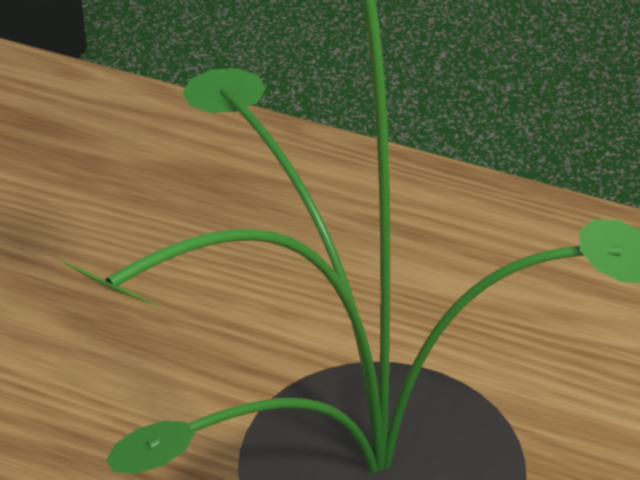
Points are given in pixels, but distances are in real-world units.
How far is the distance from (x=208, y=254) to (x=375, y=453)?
30.4 centimetres

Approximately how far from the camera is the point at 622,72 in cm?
213.4

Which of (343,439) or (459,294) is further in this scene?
(459,294)

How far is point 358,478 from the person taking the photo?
66.7cm

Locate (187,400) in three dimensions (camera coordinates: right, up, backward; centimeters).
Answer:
(-7.2, -8.7, -85.2)

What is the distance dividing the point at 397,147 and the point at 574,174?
983mm

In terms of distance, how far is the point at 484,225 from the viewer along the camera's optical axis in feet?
3.160

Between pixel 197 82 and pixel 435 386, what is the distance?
17.4cm

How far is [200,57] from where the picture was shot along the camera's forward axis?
215.5 cm

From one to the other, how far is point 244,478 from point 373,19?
23.9 centimetres

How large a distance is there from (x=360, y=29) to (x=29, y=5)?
481mm

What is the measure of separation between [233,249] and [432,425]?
0.935 ft

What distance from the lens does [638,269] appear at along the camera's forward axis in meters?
0.580

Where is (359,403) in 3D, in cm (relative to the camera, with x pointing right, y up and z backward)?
(1.8, -7.3, -70.0)

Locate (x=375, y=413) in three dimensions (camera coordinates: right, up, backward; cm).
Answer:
(2.3, -7.1, -64.3)

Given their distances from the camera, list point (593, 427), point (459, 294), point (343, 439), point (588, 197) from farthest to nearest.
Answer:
point (588, 197) → point (459, 294) → point (593, 427) → point (343, 439)

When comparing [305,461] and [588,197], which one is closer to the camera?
[305,461]

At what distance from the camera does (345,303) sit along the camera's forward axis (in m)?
0.583

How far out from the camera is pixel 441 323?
0.611 metres

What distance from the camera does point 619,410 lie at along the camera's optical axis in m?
0.848

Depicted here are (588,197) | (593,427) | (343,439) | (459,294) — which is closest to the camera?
(343,439)

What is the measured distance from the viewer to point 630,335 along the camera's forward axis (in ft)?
2.926

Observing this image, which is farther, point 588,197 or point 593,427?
point 588,197
